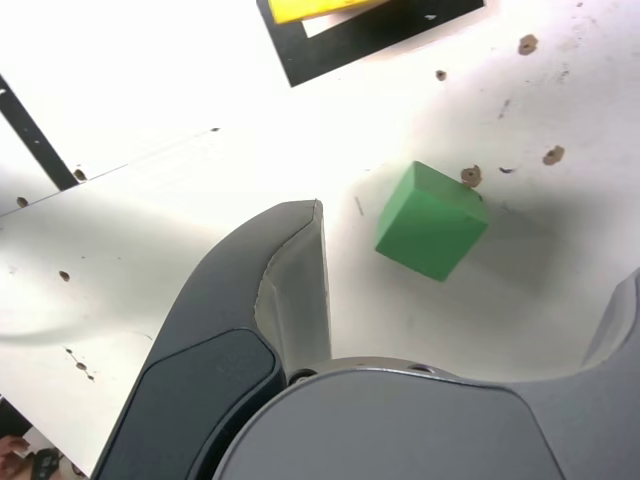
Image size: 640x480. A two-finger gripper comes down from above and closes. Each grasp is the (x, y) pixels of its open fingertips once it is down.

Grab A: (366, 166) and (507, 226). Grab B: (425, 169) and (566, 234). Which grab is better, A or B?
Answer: A

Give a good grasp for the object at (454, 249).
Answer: [[372, 177], [471, 253]]

